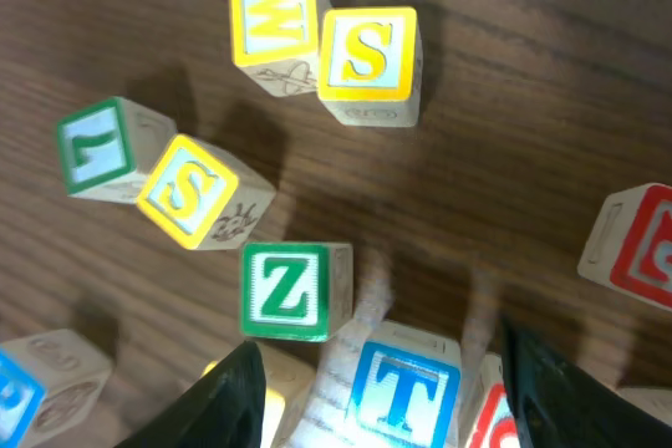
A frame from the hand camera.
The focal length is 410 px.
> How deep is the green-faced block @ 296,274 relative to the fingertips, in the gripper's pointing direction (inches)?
1.4 inches.
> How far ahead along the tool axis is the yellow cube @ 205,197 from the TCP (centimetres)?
5.3 centimetres.
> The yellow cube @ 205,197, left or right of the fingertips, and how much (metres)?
0.055 metres left.
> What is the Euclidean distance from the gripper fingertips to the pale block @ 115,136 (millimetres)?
121 millimetres.
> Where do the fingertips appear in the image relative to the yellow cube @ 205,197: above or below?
Below.
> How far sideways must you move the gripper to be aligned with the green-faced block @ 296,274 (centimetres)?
2.4 centimetres left.
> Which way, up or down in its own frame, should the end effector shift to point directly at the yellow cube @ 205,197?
Up.
